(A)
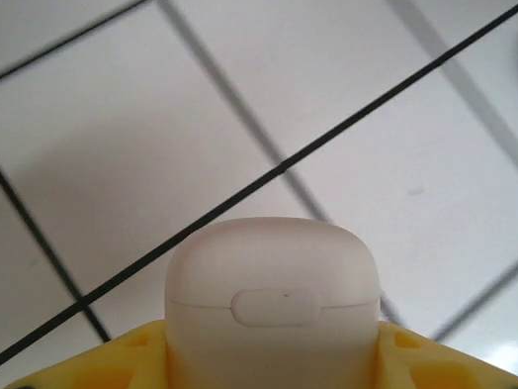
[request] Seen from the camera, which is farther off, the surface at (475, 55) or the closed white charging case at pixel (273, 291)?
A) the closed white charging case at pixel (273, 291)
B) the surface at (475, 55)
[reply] B)
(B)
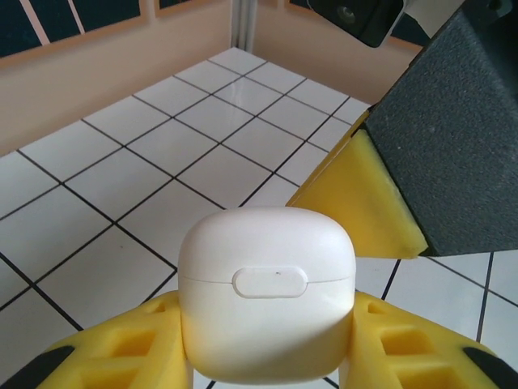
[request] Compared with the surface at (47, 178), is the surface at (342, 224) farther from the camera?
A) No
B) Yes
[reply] A)
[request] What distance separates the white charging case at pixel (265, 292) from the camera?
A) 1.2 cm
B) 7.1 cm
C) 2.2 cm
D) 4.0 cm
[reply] B)
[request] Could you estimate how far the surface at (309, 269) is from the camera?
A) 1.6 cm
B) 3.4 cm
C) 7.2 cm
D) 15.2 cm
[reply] C)
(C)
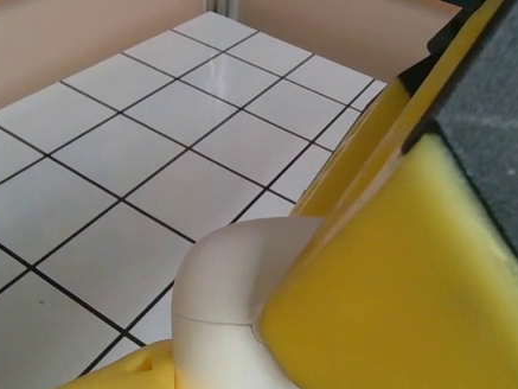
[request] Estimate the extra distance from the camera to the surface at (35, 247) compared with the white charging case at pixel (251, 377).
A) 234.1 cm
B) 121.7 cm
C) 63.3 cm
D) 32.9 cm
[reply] D)
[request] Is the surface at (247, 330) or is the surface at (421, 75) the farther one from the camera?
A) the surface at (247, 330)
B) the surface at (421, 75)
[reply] B)
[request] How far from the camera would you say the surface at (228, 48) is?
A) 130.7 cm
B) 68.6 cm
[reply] B)
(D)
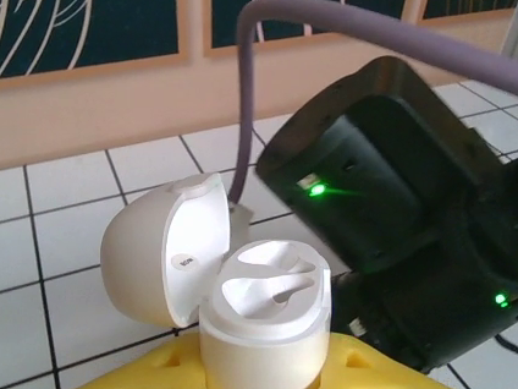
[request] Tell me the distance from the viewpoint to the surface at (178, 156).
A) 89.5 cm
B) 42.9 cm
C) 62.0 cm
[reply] C)
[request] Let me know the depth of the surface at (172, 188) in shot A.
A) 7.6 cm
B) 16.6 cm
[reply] B)
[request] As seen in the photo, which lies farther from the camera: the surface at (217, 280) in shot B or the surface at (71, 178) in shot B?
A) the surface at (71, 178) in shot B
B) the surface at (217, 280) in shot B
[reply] A)
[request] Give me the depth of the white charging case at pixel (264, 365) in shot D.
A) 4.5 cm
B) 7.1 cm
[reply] B)
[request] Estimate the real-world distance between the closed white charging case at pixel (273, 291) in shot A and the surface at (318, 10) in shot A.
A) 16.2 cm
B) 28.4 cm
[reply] A)
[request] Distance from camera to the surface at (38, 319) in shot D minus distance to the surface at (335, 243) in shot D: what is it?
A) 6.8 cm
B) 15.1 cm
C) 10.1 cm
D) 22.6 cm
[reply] D)
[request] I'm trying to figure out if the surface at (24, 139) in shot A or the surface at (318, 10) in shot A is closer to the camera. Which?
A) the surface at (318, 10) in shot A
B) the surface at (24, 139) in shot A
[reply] B)
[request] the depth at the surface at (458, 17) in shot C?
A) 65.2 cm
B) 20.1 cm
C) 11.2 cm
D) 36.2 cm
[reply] C)
